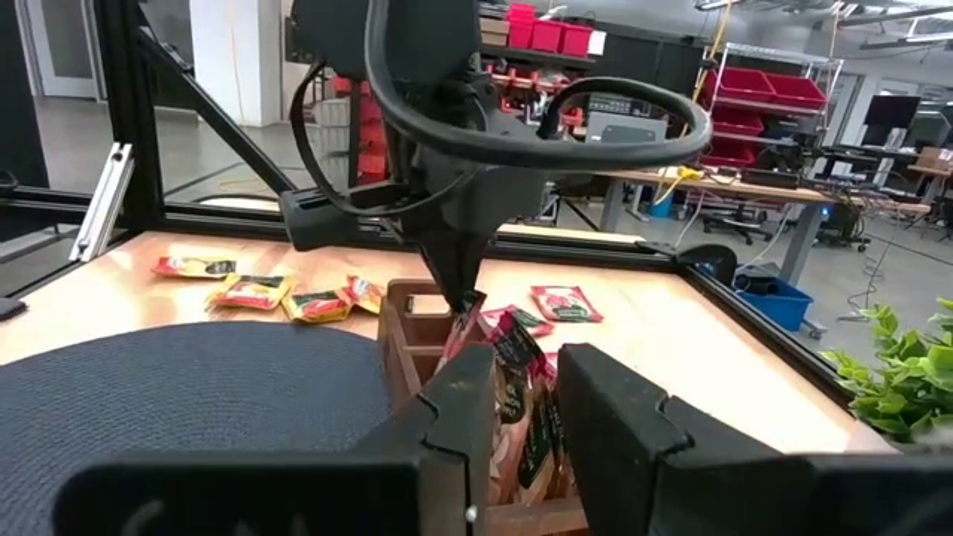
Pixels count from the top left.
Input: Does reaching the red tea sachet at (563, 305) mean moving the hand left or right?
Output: right
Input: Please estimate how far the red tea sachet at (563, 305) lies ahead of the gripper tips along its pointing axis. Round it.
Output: about 15 inches
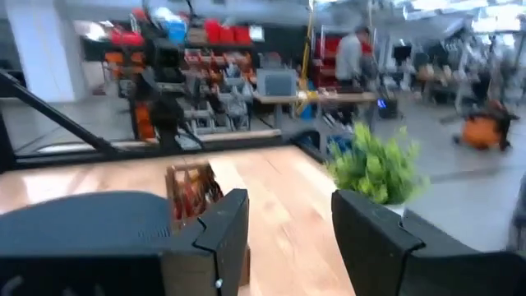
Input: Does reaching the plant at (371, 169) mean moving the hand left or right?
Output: right
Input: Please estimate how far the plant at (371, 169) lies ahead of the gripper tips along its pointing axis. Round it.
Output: about 7 inches
